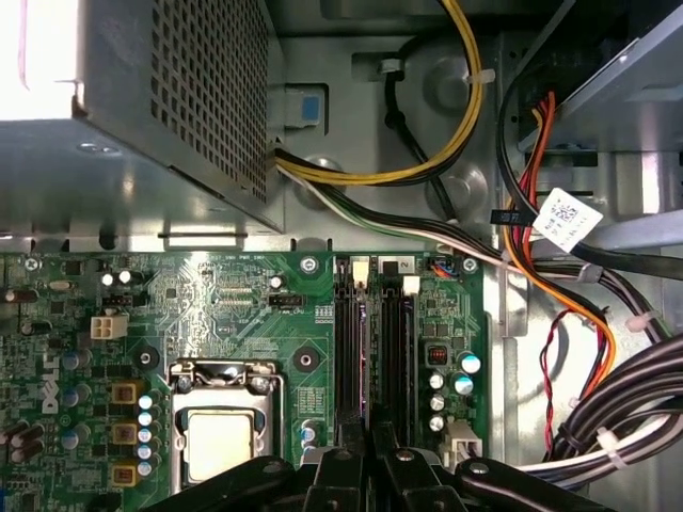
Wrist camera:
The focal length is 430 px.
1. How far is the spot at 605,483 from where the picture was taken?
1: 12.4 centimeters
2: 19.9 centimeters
2
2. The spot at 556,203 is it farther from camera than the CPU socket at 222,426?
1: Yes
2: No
2
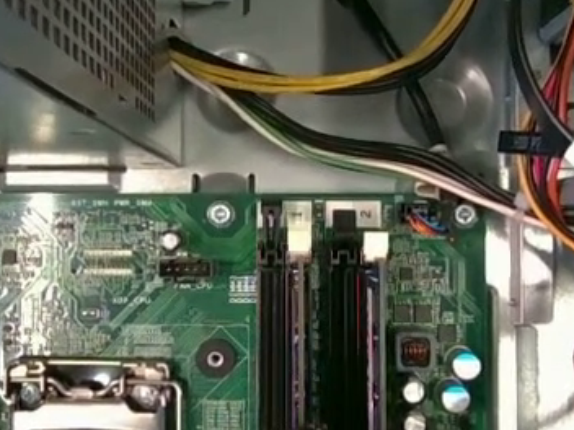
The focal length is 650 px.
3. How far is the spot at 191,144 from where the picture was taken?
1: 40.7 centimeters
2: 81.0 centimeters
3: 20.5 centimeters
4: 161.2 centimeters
3
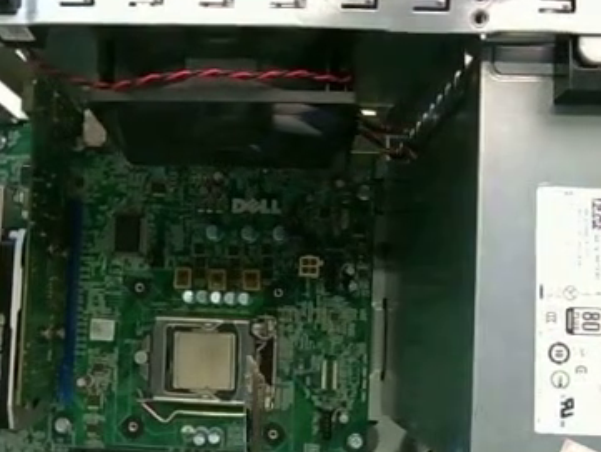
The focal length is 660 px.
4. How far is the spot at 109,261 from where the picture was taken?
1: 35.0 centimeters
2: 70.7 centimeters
1
